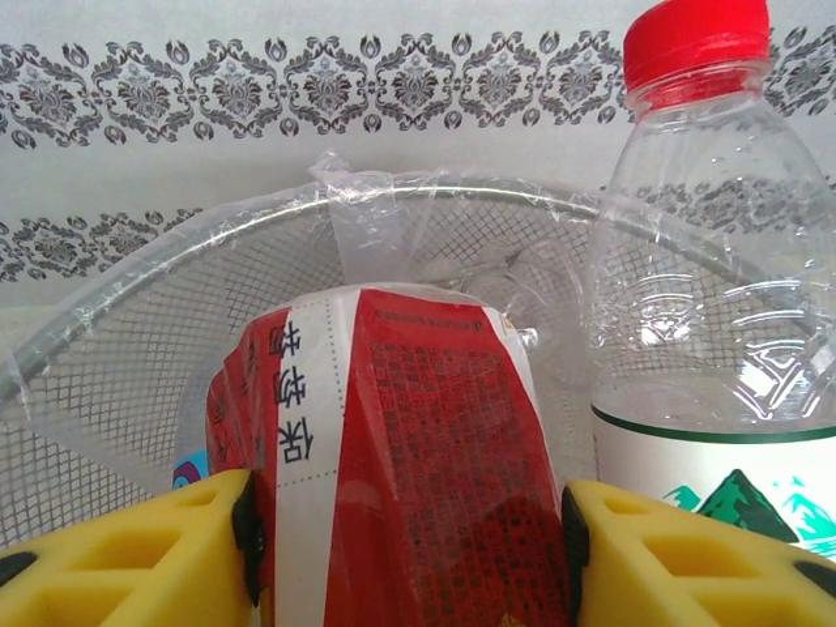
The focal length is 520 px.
Q1. Sweeping across the image from its left edge, which of the red-labelled bottle at [418, 444] or the tall red-capped bottle at [706, 327] would the gripper draw level with first?
A1. The red-labelled bottle.

Q2. Viewing this image upside down (turned, not mirrored), which side of the tall red-capped bottle at [706, 327] is the red-labelled bottle at [418, 444] on, left or right?
A2. Right.

Q3. If each object's y is its pixel distance from the top edge of the image, which is nearer zero, the red-labelled bottle at [418, 444] or the tall red-capped bottle at [706, 327]?
A3. The tall red-capped bottle.

